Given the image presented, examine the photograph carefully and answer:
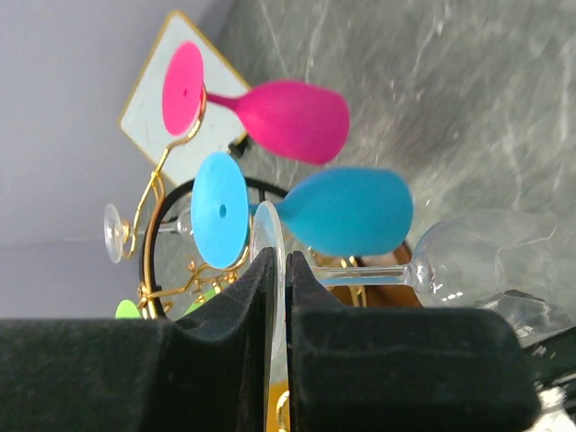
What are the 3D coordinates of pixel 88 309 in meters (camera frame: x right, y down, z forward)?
(-0.506, 0.236, 0.927)

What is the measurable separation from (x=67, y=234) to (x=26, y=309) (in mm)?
217

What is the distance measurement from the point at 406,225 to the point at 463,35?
22.6cm

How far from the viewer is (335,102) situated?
0.363 m

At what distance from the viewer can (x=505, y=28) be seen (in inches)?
13.59

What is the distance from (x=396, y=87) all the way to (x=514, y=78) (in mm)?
130

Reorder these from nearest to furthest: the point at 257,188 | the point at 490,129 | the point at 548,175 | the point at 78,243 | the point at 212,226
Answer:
1. the point at 212,226
2. the point at 548,175
3. the point at 490,129
4. the point at 257,188
5. the point at 78,243

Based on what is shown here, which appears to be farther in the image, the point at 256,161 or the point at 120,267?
the point at 120,267

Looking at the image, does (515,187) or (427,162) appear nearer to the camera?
(515,187)

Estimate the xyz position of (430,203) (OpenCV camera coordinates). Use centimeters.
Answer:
(16.3, -1.5, 41.0)

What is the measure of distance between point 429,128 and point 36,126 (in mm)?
705

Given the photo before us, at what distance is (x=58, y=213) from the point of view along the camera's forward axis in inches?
35.79

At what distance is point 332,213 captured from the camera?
27.0 cm

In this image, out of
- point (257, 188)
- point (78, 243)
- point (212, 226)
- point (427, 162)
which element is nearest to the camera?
point (212, 226)

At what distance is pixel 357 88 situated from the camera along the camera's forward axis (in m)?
0.477

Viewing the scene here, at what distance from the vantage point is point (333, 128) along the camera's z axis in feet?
1.185

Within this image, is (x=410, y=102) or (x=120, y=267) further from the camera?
(x=120, y=267)

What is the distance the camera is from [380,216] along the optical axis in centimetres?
28.6

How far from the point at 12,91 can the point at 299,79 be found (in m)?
0.492

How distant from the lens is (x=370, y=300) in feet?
1.527

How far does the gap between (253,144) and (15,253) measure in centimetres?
71.7

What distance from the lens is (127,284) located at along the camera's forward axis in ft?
3.353

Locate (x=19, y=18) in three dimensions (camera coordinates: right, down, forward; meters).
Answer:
(-0.399, -0.293, 0.544)
